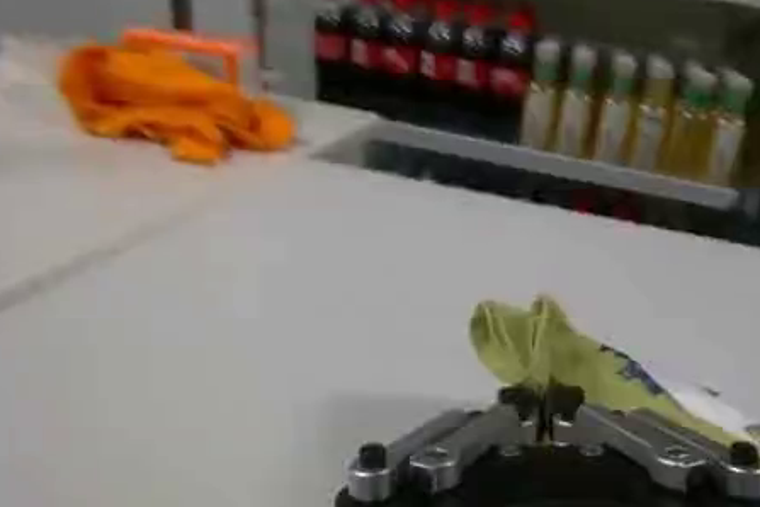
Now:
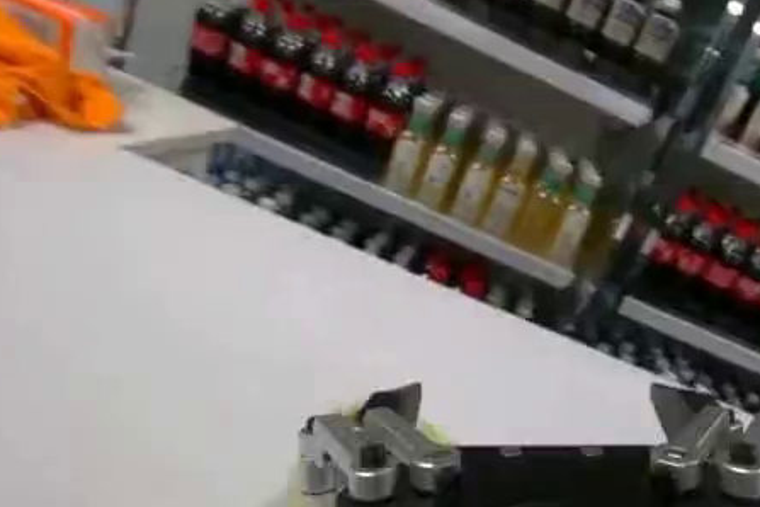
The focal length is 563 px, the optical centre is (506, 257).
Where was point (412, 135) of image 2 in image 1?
[539, 86]
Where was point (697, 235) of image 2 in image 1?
out of view
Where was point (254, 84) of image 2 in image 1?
[380, 76]
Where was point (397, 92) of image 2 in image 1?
[517, 46]
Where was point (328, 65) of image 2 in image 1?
[446, 37]
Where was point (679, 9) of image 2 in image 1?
out of view
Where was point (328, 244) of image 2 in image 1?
[514, 206]
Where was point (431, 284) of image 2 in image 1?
[624, 226]
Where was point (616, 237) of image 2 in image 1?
out of view
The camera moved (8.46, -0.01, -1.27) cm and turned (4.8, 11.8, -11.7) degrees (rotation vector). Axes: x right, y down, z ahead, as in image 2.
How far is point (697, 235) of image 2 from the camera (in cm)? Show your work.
Match in image 1: out of view, so can't triangulate
Depth by eye ~ 117.6 cm
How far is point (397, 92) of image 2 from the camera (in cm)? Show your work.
Match in image 1: (517, 46)
Lens distortion: small
Corrected for the turn = (517, 46) rotated by (-4.8, -11.8, 11.7) degrees = (439, 91)
Shift in x = 439 - 397 = 42 px
Pixels from centre = 439 - 506 = -67 px
Depth = (focal length * move right - pixels from centre * move ahead) / shift = (563 * 8.46 - (-67) * (-1.27)) / 42 = (4762.98 - 85.09) / 42 = 4677.89 / 42 = 111.4 cm
